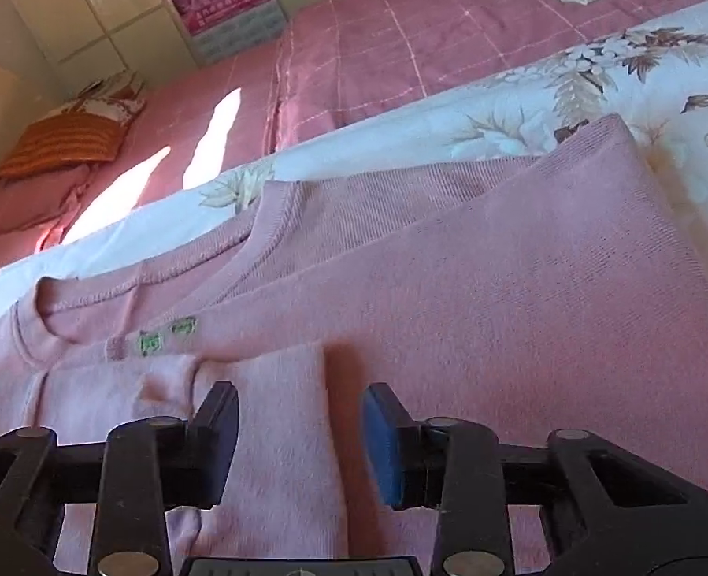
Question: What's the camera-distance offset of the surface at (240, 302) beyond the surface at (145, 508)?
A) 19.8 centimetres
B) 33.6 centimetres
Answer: A)

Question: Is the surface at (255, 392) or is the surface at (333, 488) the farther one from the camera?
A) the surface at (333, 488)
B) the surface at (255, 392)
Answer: B)

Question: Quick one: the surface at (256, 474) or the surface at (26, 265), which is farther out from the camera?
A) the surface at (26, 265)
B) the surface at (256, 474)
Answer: A)

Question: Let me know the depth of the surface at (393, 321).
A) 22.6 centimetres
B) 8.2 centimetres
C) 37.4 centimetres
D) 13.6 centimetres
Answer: A)

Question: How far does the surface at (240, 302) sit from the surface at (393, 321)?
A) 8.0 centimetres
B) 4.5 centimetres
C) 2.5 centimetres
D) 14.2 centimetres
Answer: A)

